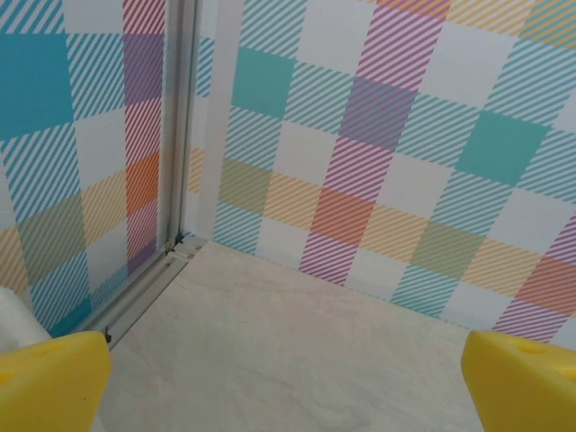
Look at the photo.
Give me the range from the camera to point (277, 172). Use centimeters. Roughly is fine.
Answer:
59 centimeters.
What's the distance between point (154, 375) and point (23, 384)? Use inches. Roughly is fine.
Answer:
16 inches.
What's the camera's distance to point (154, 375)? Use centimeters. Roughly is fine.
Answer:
42 centimeters.
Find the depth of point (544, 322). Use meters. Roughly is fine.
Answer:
0.58 meters.
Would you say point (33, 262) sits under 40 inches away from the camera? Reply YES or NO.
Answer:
YES.
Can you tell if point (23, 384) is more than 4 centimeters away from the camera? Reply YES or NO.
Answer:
YES.
